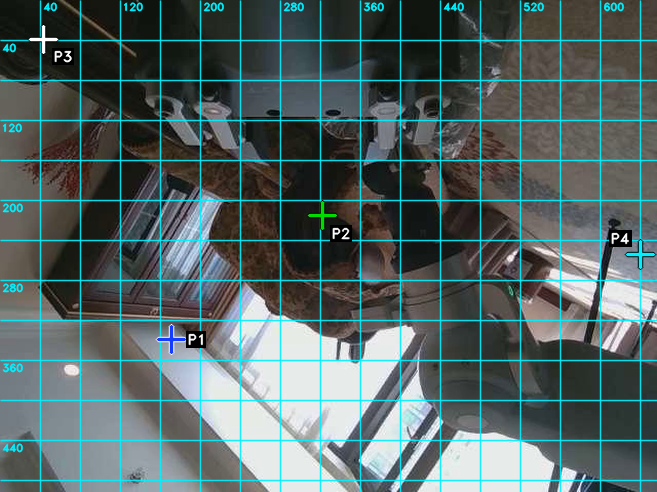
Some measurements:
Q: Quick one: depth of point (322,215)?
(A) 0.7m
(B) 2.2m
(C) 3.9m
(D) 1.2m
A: (D)
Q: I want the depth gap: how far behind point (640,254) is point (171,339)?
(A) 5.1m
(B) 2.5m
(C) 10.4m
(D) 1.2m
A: (B)
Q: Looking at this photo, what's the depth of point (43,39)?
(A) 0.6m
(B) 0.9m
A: (A)
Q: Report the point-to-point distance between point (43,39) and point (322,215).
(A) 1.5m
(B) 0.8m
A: (B)
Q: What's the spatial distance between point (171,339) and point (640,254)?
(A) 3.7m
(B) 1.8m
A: (A)
